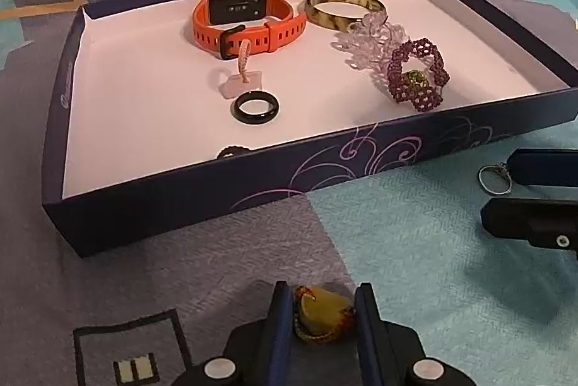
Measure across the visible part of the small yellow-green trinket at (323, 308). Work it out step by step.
True size ~ 1.8 cm
Edge pixels: (322, 344), (325, 288)
Size in the image = sqrt((325 - 322)**2 + (344 - 288)**2) = 56 px
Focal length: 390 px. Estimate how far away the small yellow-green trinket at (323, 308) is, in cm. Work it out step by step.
Distance = focal length * true size / size in the image = 390 * 1.8 / 56 = 12.5 cm
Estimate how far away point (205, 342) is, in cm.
11.6
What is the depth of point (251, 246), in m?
0.14
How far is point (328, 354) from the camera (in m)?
0.12
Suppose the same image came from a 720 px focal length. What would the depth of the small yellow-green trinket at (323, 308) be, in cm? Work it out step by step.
Distance = focal length * true size / size in the image = 720 * 1.8 / 56 = 23.1 cm
